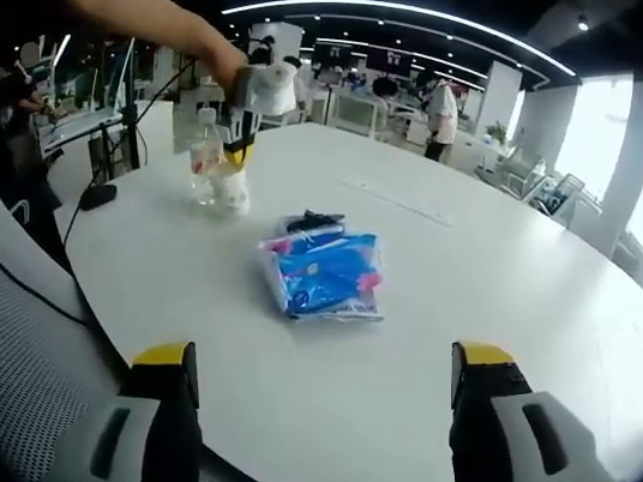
Q: How long would a straight line from the blue packet located at (328, 275) to point (149, 126) be?
A) 0.29m
B) 0.56m
C) 1.07m
D) 2.03m
A: D
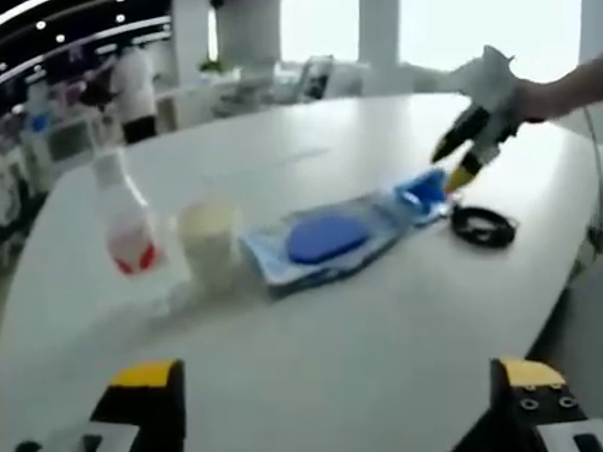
Q: How long would a straight line from point (390, 111) to the reddish label located at (131, 249) be?
A) 0.64m
B) 1.94m
C) 1.12m
A: C
